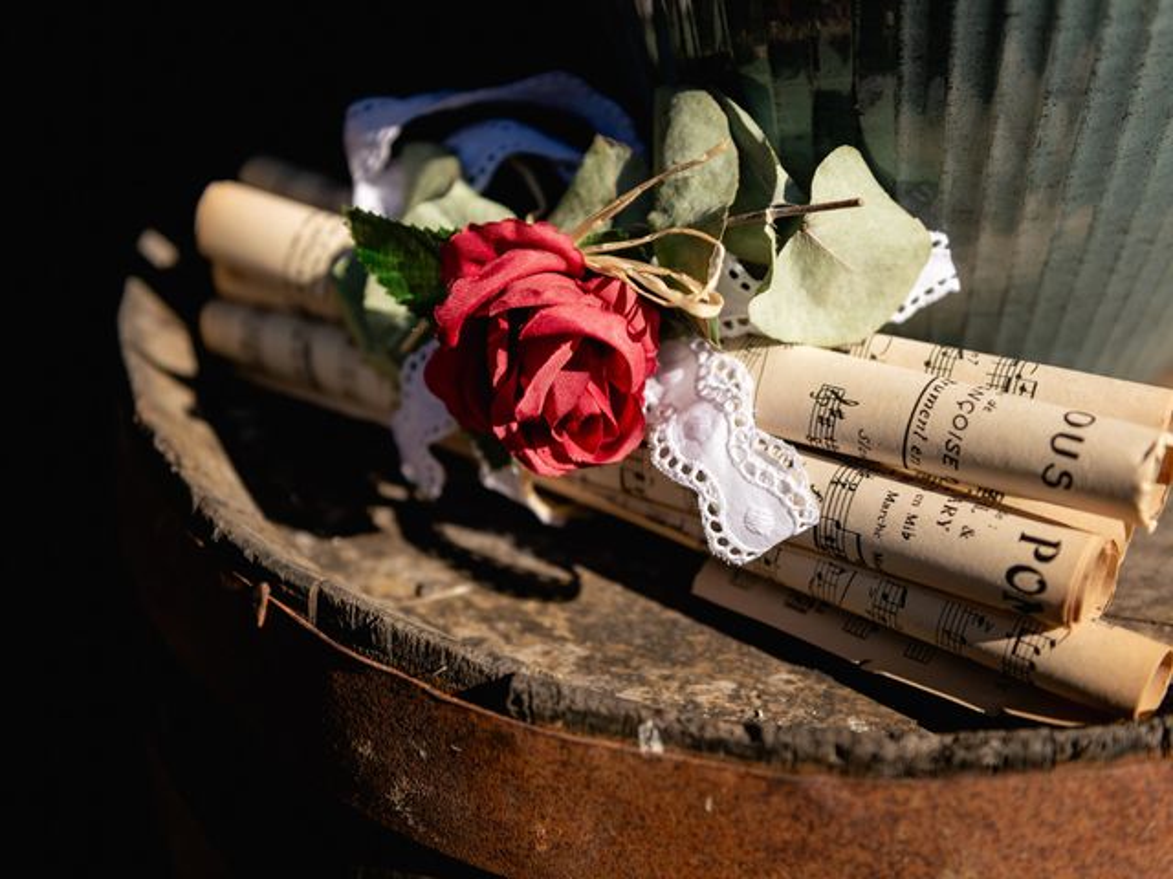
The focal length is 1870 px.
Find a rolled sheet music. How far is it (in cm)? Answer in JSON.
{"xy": [816, 574], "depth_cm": 52.0}
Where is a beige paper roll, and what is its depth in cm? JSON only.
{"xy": [847, 493], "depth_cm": 50.4}
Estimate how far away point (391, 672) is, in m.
0.475
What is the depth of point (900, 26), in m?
0.486
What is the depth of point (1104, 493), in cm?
45.9
